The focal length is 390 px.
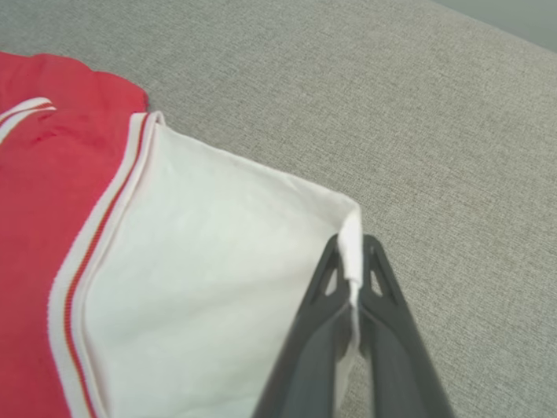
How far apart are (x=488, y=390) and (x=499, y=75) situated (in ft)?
0.717

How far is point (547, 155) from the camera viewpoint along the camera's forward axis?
230 millimetres

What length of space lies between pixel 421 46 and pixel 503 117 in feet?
0.274

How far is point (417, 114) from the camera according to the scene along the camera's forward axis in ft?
0.814

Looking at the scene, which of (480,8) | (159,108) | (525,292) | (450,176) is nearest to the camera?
(525,292)

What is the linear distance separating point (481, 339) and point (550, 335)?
0.125ft

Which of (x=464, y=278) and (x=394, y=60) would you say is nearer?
(x=464, y=278)

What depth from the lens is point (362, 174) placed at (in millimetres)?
229

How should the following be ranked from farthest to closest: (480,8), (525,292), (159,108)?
(480,8) → (159,108) → (525,292)

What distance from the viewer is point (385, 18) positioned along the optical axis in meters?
0.297

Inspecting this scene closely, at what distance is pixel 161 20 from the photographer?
0.979 ft

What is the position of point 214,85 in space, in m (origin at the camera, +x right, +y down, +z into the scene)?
(-0.042, -0.083, 0.266)

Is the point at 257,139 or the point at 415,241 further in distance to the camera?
the point at 257,139

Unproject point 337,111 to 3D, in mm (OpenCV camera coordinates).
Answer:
(39, -64, 251)

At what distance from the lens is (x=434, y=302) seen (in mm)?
194

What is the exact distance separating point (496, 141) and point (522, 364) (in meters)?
0.138

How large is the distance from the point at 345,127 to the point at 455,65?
107 mm

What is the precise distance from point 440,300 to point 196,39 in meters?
0.241

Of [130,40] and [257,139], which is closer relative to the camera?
[257,139]

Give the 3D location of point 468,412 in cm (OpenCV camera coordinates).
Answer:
(9.0, 9.7, 17.1)

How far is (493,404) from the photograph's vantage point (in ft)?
0.563

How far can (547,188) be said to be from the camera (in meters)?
0.219

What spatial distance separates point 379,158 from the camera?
233 millimetres
